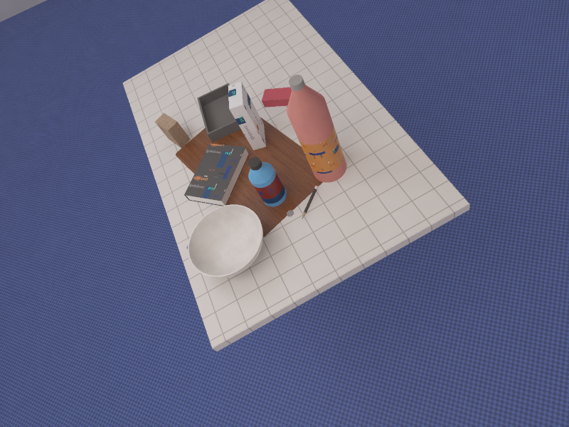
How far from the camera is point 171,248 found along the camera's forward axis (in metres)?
2.321

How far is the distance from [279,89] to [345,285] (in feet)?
3.021

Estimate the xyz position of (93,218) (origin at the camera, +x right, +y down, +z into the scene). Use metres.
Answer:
(-1.075, 0.026, 2.602)

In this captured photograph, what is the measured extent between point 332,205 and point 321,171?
88 millimetres

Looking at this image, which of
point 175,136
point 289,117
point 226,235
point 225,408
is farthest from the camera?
point 225,408

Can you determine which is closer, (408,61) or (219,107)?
(219,107)

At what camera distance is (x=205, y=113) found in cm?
143.1

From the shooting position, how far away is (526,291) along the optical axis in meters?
1.706

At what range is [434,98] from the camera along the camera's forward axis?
2.287 meters

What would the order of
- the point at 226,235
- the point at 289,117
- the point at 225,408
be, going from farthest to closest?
the point at 225,408 > the point at 226,235 > the point at 289,117

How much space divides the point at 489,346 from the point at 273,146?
1073 mm

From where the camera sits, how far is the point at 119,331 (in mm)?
2167

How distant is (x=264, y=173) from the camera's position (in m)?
1.094

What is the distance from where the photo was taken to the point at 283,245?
1.120 metres

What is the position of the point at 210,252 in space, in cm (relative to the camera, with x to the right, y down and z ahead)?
(-18.5, 9.7, 116.0)

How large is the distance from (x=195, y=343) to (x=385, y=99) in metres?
1.509

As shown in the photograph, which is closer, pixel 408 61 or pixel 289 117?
pixel 289 117

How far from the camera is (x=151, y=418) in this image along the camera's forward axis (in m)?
1.903

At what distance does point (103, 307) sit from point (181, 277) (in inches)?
16.69

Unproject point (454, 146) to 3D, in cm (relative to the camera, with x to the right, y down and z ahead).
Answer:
(77.6, -30.7, 211.4)

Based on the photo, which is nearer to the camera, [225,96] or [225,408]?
[225,96]

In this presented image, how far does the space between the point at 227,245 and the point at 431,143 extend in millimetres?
1358

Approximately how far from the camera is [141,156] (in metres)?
2.736
